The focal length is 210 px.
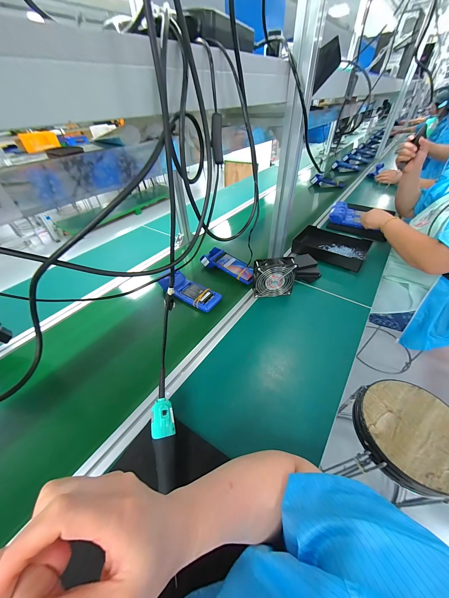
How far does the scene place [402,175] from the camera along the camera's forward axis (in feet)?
2.749

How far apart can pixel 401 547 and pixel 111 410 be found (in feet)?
2.266

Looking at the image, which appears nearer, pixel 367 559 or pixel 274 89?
pixel 367 559

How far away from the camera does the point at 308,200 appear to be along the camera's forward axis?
7.486 feet

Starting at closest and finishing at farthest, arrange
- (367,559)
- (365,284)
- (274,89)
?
(367,559) < (274,89) < (365,284)

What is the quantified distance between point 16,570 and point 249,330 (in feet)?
1.682

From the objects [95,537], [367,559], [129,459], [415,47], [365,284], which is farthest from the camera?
[415,47]

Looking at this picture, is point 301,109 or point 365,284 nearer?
point 301,109

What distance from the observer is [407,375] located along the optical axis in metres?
1.183

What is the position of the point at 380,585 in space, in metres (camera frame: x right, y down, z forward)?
(0.111, 0.205, 0.148)

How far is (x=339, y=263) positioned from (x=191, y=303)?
1.815ft

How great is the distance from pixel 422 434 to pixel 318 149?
2.506 metres

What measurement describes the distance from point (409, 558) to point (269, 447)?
24.7 cm

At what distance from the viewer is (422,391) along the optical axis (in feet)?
2.181

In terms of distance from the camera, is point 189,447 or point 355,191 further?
point 355,191

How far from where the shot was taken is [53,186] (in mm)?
316

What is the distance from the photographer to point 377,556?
16.2 centimetres

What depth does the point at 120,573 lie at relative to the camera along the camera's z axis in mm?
128

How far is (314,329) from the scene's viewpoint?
580 millimetres

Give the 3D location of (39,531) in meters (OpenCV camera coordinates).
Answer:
(-0.099, 0.124, 0.111)

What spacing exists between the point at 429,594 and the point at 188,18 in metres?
0.613

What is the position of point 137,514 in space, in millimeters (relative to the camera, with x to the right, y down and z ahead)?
(-58, 145, 140)

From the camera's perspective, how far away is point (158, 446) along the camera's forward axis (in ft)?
1.130
